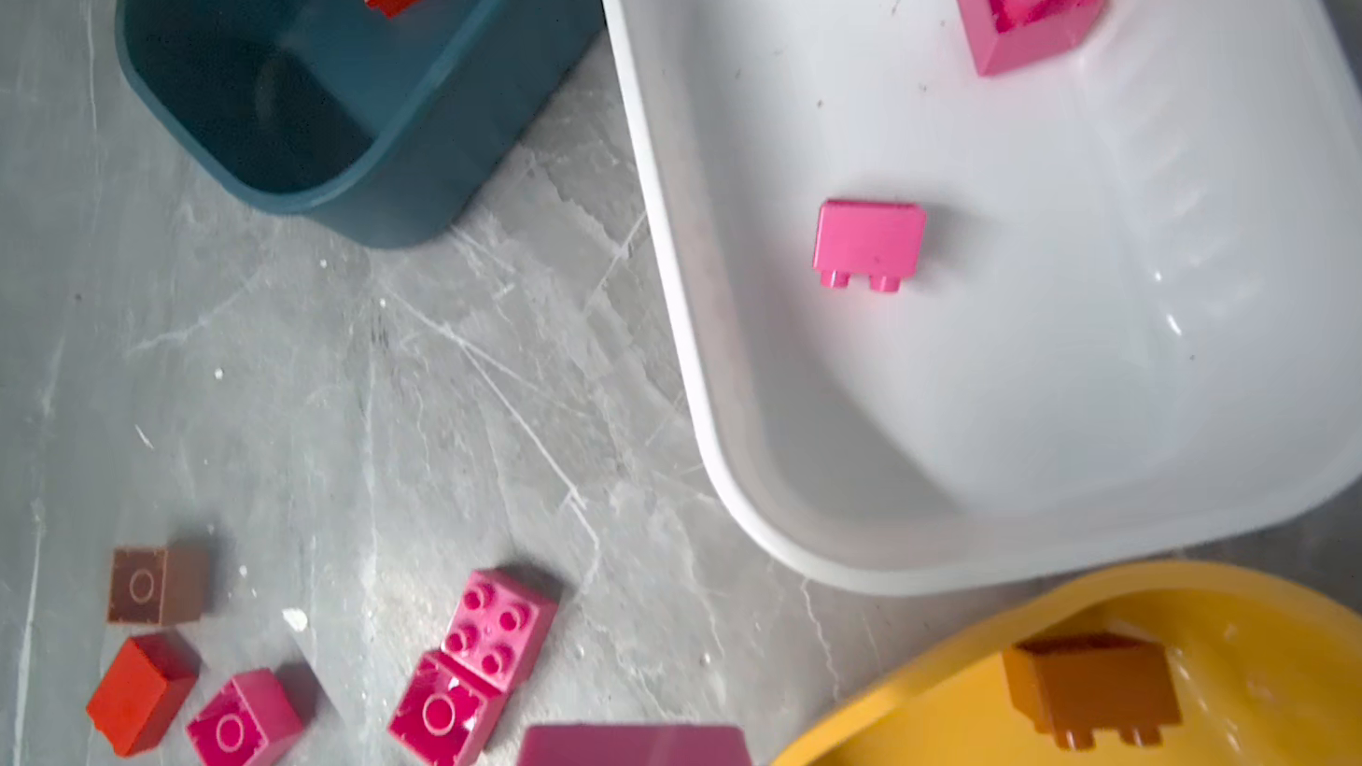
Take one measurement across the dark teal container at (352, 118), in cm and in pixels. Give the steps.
Real size ≈ 17.4 cm
Edges: (128, 78), (560, 78)
Apparent size = 560 - 128 = 432 px
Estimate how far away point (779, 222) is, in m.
0.240
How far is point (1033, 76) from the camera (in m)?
0.221
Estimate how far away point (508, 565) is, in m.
0.256
